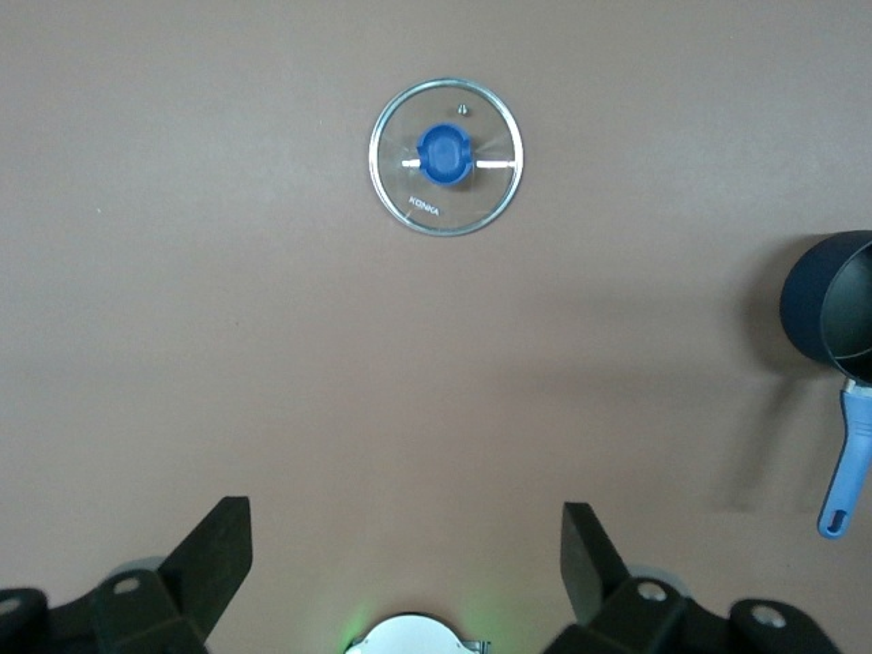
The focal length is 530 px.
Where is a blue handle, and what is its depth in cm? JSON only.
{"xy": [846, 493], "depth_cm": 56.9}
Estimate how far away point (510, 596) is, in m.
0.713
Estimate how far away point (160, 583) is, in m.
0.106
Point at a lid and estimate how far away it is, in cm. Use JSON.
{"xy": [446, 150], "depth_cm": 54.7}
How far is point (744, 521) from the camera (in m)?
0.682
